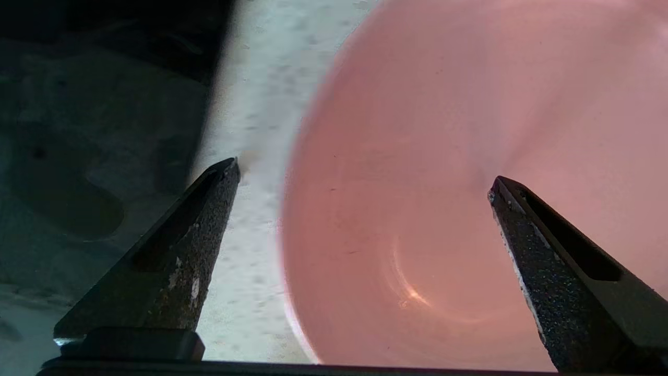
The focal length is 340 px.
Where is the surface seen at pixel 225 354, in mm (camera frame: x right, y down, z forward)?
(-47, 71, 147)

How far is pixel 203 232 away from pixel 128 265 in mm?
22

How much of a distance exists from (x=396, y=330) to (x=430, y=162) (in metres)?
0.072

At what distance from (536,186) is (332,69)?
92 mm

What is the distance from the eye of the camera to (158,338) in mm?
60

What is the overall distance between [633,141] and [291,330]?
15.6 cm

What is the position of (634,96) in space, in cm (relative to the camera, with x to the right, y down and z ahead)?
(11.0, -3.5, 12.2)

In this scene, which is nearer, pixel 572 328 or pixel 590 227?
pixel 572 328

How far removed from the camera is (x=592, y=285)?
2.84 inches

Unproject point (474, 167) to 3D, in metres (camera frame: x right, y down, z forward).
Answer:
(0.055, -0.010, 0.132)

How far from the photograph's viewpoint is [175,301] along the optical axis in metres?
0.075

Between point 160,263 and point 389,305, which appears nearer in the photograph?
point 160,263

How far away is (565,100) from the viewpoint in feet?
0.408

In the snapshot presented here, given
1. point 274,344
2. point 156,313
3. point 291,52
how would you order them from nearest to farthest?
point 156,313
point 291,52
point 274,344

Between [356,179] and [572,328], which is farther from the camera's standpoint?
[356,179]

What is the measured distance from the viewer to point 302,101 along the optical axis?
11.8 centimetres

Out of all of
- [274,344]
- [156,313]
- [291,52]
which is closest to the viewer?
[156,313]

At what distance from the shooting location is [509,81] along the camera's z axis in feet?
0.398

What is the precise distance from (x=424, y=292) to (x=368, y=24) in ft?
0.349

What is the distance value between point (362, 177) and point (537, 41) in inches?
3.03

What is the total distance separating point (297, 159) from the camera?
0.124 metres

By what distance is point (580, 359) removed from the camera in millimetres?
73

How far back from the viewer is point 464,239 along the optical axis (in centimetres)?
13.9
